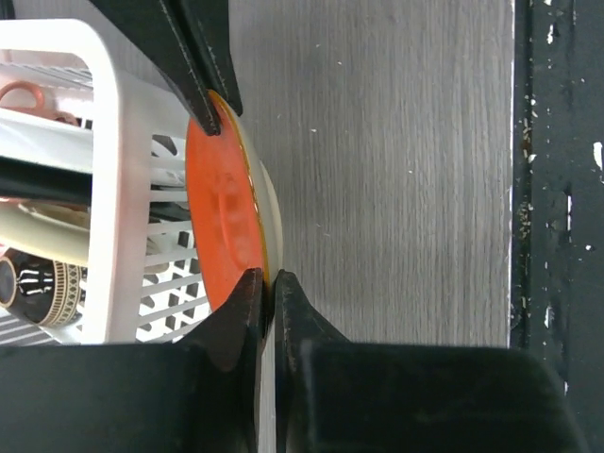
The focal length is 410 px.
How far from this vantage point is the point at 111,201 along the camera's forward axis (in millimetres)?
197

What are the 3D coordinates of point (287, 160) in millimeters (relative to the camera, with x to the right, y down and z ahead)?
(-12, -51, 315)

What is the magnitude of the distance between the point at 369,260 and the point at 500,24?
6.40 inches

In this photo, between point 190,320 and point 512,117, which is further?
point 190,320

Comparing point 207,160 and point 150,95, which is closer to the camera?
point 207,160

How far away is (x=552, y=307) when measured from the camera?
0.235 meters

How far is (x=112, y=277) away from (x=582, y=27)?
0.914ft

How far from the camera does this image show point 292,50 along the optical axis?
30.9cm

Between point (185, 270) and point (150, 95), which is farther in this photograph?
point (185, 270)

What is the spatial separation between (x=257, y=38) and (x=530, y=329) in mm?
280

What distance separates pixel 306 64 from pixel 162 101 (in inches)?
4.52

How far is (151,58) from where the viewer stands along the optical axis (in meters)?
0.135

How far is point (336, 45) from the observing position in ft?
0.956

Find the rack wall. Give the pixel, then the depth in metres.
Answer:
[105,189], 0.197 metres

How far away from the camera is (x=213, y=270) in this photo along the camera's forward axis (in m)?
0.198

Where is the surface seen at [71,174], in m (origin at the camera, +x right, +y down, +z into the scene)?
(-0.122, -0.028, 0.206)

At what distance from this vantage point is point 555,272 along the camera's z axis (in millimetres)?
234

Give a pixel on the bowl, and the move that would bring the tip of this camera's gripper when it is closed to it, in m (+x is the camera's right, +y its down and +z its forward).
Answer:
(34,288), offset (-0.259, 0.044, 0.246)

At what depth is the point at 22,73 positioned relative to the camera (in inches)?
15.12
